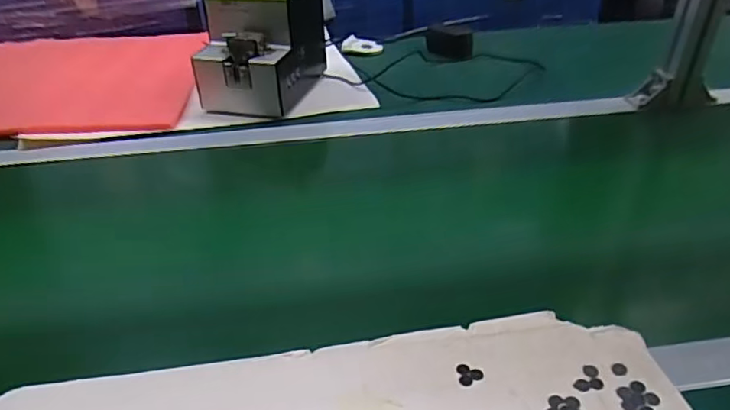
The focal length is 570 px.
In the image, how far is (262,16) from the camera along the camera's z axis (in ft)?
2.516

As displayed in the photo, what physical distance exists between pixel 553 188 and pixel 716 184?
77.4cm

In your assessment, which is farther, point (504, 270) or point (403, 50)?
point (504, 270)

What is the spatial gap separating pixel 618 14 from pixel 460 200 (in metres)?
0.650

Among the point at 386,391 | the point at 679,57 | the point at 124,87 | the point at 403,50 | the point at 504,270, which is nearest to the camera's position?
the point at 386,391

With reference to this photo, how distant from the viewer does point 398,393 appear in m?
0.391

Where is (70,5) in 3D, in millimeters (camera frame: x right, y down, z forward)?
(-533, -357, 1049)

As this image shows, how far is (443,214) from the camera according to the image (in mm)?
1227

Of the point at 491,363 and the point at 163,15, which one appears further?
the point at 163,15

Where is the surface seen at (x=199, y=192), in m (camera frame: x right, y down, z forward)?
(-0.350, -0.025, 1.206)

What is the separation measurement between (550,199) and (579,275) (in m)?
0.149

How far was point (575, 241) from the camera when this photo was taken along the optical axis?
3.376 feet

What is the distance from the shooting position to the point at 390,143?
1254mm

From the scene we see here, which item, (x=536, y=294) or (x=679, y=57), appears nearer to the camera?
(x=679, y=57)

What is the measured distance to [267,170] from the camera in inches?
49.21

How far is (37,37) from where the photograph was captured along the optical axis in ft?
3.484

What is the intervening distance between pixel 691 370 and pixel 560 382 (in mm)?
245

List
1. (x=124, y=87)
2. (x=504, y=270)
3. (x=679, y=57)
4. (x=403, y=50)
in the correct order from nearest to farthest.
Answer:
(x=679, y=57), (x=124, y=87), (x=403, y=50), (x=504, y=270)

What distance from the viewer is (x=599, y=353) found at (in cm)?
42.2

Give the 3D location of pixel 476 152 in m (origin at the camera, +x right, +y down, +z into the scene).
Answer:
(0.226, -0.104, 1.192)

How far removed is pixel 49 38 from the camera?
1.068m

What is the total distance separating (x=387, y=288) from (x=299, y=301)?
0.641 feet

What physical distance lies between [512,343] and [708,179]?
1.442 meters
